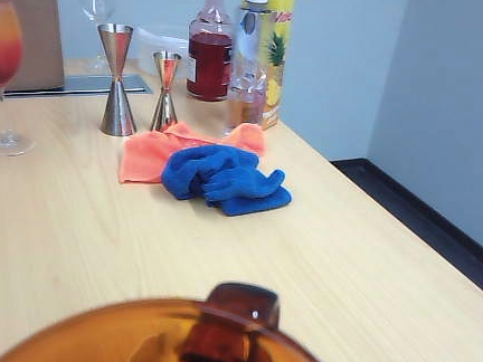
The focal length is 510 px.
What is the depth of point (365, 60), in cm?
225.4
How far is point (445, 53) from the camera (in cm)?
201.6
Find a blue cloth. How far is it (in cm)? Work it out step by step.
Location: (220, 173)
Opposite edges: (169, 160), (289, 200)
Size in the image = √((289 − 169)² + (200 − 160)²) = 126 px
Physical size ≈ 17.3 cm
Depth = focal length × physical size ÷ size in the image = 510 × 17.3 ÷ 126 = 70.0 cm
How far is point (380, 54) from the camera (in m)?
2.270
